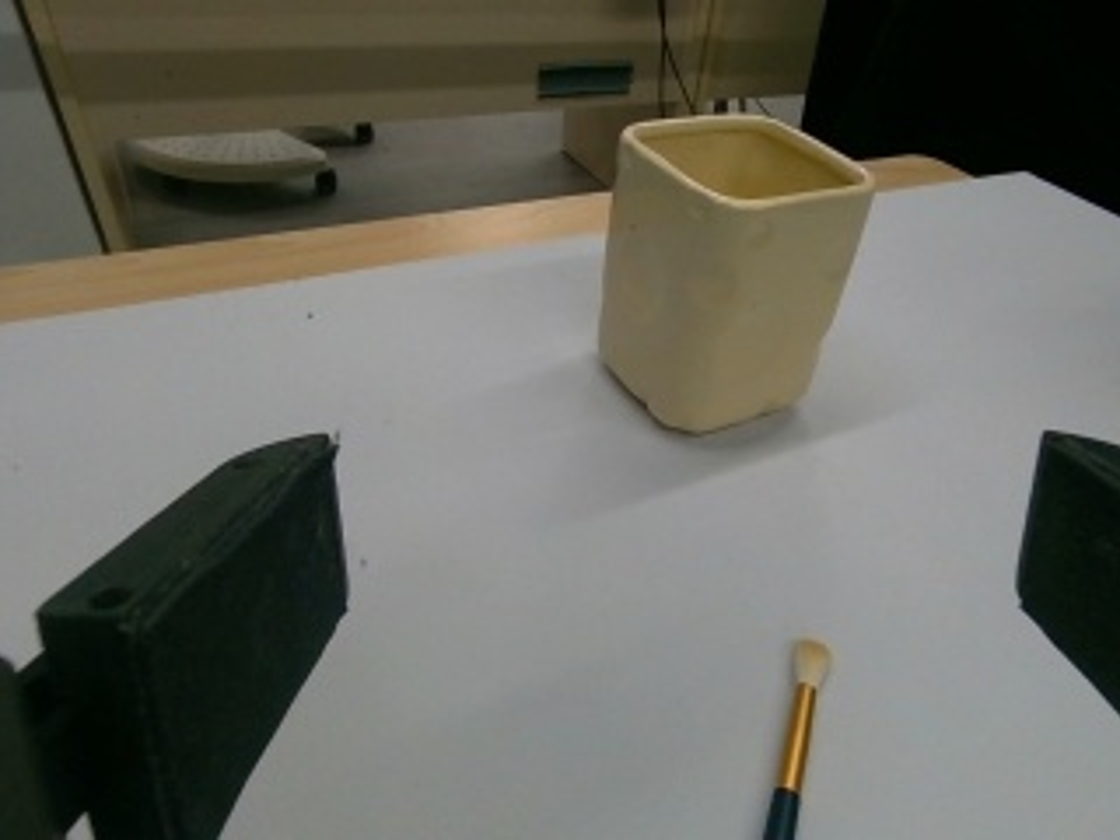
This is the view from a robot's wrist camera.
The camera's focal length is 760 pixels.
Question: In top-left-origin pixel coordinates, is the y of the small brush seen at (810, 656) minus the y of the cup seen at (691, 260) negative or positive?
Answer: positive

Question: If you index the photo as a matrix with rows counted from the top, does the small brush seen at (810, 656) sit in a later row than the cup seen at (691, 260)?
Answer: yes

